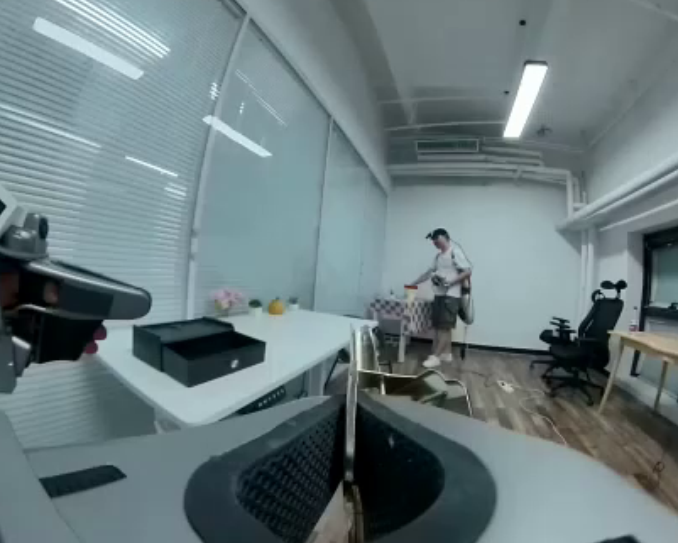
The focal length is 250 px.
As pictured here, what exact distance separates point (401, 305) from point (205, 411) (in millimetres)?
3167

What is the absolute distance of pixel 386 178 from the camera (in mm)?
4246

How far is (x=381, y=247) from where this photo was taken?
4.291 m

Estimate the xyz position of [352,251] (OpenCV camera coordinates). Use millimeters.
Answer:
(156, -233, 2910)

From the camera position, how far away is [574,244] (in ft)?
11.034

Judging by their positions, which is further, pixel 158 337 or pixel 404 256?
pixel 404 256

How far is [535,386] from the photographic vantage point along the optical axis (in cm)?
232.7

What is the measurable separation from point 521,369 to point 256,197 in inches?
145.99

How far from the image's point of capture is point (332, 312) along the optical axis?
97.75 inches

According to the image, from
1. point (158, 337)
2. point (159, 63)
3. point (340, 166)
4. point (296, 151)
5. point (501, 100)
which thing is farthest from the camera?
point (501, 100)

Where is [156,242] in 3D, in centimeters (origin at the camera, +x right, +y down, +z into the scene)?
(-68.2, -10.6, 83.5)

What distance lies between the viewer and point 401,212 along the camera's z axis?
4.557 meters

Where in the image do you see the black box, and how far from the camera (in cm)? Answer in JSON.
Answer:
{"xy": [196, 345], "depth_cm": 62.3}

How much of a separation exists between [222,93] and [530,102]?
291.3 cm

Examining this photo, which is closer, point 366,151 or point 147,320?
point 147,320

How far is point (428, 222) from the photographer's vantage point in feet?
14.320

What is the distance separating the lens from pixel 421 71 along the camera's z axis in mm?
2668

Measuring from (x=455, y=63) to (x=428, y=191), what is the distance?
228.1 centimetres

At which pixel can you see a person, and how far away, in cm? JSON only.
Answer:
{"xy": [447, 278], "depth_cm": 316.0}
